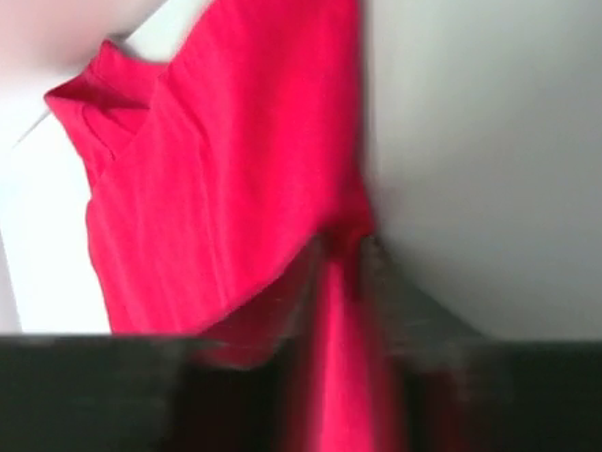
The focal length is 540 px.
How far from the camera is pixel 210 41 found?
175mm

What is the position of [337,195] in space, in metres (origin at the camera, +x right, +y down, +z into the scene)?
(0.012, -0.009, 0.166)

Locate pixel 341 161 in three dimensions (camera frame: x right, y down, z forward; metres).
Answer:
(0.013, -0.020, 0.164)

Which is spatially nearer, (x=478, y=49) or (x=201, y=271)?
(x=478, y=49)

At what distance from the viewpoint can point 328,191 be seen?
16.7 cm

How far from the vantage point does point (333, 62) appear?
0.515 feet

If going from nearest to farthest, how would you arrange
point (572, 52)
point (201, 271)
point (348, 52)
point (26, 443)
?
1. point (26, 443)
2. point (572, 52)
3. point (348, 52)
4. point (201, 271)

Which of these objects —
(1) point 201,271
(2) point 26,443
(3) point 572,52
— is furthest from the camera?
(1) point 201,271

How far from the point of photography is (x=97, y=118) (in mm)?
279

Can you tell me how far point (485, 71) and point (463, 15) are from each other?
1.6 centimetres

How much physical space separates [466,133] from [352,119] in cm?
3.9

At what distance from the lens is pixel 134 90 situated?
0.265 m

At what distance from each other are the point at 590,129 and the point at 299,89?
9.0 cm

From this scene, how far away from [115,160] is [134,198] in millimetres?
23

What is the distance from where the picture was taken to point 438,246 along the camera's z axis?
0.147 meters

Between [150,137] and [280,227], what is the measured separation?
4.12 inches

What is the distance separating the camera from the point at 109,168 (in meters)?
0.294

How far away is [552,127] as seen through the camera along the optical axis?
0.378 feet

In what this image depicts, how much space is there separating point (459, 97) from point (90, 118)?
0.215 metres

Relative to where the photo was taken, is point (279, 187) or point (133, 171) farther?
point (133, 171)

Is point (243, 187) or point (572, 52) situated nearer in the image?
point (572, 52)

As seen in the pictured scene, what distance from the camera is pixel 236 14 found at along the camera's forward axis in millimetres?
165

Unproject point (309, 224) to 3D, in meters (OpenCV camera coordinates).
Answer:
(0.003, 0.000, 0.175)
